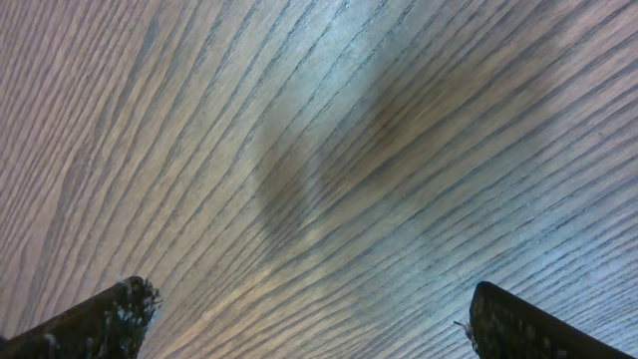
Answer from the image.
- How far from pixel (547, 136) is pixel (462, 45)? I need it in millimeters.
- 49 millimeters
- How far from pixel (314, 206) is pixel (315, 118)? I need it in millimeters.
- 43 millimeters
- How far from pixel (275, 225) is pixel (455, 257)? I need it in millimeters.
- 89 millimeters
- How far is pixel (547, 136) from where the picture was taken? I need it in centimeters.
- 12.6 centimeters
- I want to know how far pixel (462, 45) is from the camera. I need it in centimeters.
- 12.4 centimeters
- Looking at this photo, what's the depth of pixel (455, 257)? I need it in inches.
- 6.0 inches
